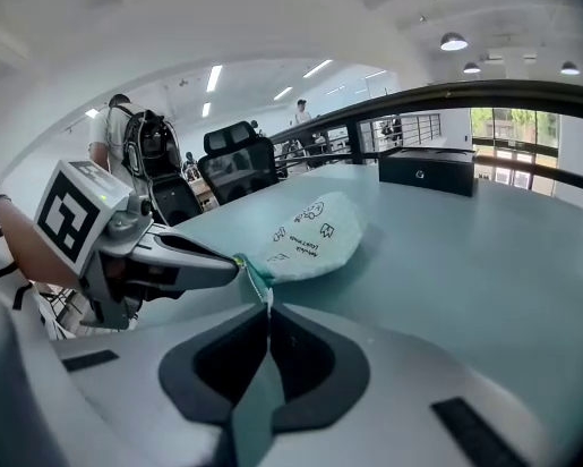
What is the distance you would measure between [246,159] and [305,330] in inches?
45.31

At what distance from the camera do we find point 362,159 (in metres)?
0.77

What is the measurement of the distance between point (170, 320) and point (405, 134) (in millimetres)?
5491

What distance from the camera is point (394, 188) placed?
402 millimetres

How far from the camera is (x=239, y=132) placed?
3.236 feet

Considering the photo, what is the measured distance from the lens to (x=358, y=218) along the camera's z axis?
232 millimetres

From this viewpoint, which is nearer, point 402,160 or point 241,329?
point 241,329

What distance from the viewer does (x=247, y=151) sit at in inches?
40.72

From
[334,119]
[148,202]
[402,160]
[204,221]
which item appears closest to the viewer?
[148,202]

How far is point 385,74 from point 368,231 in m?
5.37

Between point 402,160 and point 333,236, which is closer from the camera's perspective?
point 333,236

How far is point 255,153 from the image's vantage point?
3.447ft

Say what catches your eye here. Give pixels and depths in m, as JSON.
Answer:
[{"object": "pouch", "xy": [314, 232], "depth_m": 0.234}]

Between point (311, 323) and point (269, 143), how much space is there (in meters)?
1.18

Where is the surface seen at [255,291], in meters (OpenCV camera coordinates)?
(-0.048, 0.080, 0.226)

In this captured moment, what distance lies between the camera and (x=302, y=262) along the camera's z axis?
215 millimetres

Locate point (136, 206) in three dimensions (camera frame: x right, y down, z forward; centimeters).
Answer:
(-15.4, -2.4, 12.9)

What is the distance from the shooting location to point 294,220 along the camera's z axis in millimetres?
255
